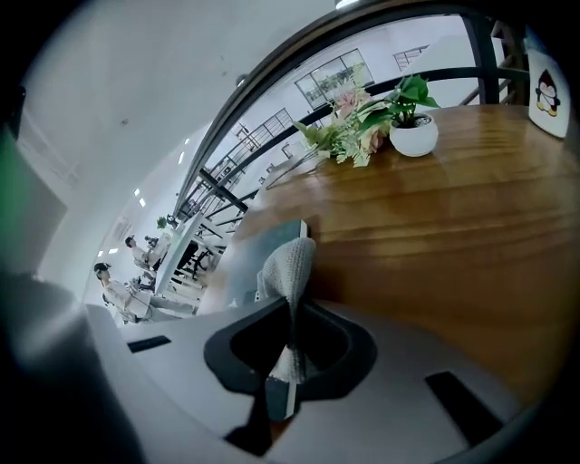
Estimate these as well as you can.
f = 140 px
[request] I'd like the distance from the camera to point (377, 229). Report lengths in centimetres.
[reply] Point (377, 229) sits about 12.0 centimetres away.
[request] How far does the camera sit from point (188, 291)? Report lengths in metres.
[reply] That's 1.712 metres.
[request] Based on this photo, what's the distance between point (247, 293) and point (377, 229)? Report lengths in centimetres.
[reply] Best guess: 15.9 centimetres.
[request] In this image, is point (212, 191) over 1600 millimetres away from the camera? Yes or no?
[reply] no
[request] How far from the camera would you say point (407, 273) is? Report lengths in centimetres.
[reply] 8.5 centimetres or so.
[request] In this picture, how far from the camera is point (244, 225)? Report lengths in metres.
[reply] 0.310 metres.
